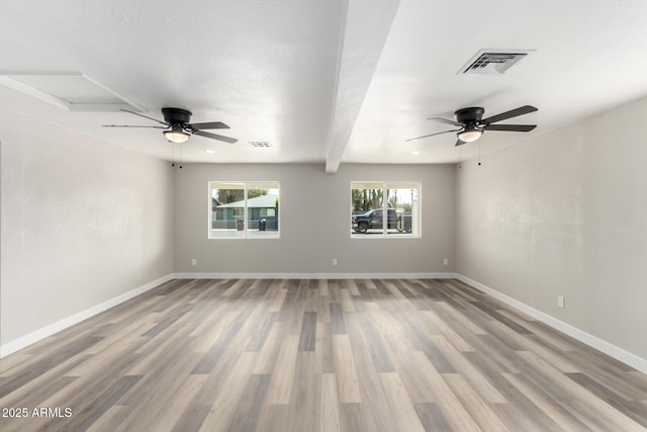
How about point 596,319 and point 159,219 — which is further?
point 159,219

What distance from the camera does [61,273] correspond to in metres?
3.62

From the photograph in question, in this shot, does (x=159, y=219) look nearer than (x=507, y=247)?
No

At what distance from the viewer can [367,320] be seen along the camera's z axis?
3.92 metres

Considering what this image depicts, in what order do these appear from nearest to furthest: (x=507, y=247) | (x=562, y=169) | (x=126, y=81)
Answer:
(x=126, y=81), (x=562, y=169), (x=507, y=247)

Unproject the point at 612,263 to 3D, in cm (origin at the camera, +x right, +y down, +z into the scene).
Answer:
(295, 49, 301)

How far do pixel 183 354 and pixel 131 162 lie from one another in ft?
11.8

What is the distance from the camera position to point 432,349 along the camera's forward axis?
3061mm

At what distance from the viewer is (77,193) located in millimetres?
3895

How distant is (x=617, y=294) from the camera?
2941mm

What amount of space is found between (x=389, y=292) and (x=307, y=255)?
1952mm

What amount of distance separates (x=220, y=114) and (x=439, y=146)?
131 inches

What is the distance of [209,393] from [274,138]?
10.2 ft

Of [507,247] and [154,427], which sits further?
[507,247]

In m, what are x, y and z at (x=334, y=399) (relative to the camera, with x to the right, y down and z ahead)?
(0.08, 1.39, 2.22)

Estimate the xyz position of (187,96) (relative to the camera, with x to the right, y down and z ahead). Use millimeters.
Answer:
(-1247, -1094, 2693)

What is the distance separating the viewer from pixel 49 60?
206 cm

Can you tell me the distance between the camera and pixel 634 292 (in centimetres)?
278

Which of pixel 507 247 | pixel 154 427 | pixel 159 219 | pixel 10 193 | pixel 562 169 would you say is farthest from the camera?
pixel 159 219

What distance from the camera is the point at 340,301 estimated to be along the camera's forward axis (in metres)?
4.75

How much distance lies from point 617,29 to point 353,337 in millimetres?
3273

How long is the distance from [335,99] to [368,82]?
419mm

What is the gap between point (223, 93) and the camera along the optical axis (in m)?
2.62
